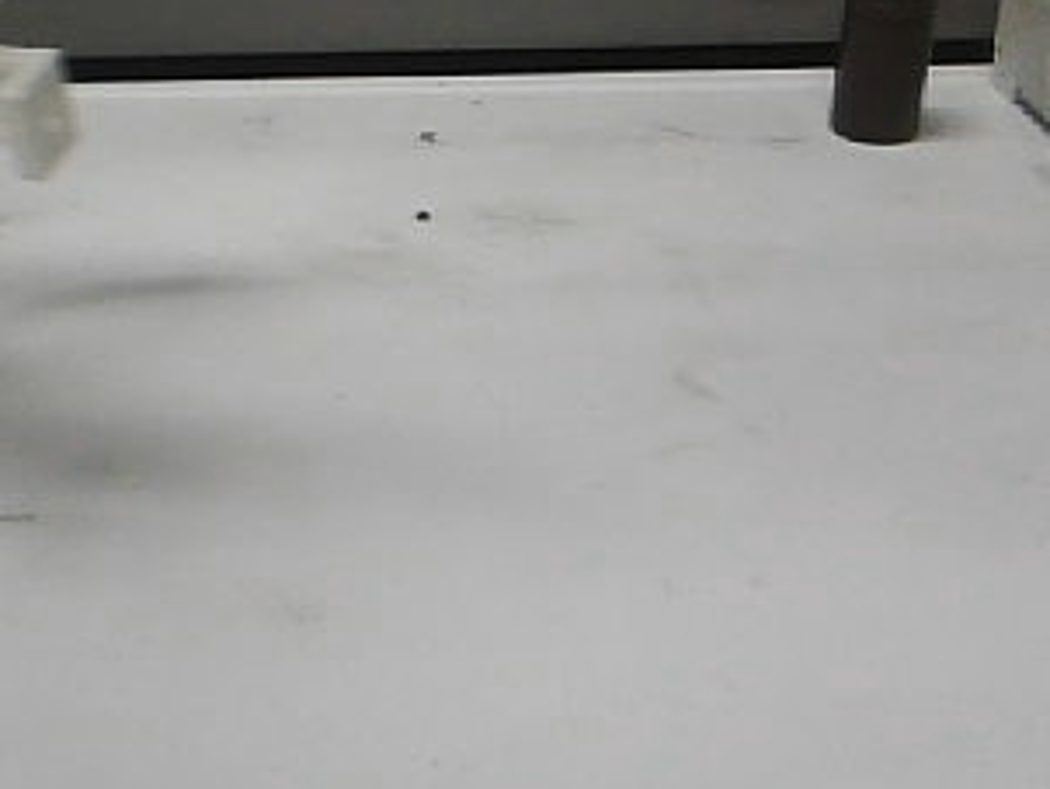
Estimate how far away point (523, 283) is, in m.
0.508
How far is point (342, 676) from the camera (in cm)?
35.2
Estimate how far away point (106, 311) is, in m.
0.500
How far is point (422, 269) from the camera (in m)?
0.518
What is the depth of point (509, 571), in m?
0.382
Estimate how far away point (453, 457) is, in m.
0.423
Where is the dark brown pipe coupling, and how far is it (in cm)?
(888, 26), 57.4 cm
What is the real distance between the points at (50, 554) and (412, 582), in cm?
8.3
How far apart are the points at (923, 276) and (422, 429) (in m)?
0.173
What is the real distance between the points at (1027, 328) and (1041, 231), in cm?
6.8
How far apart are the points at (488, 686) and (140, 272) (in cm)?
20.8
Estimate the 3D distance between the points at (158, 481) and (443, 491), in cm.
7.0
